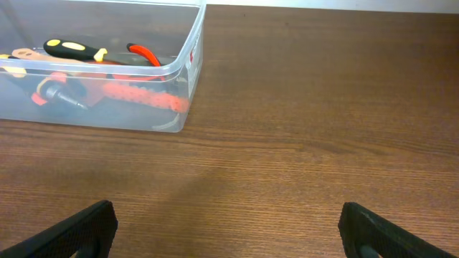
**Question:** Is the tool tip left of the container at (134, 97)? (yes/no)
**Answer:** no

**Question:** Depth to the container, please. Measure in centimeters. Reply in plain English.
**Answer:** Approximately 23.3 centimetres.

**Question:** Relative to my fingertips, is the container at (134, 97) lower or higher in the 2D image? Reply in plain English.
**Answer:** In the 2D image, the container at (134, 97) appears higher than the fingertips.

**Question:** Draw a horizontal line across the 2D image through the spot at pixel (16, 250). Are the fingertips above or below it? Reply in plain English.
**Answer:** In the 2D image, the fingertips are above the spot at pixel (16, 250).

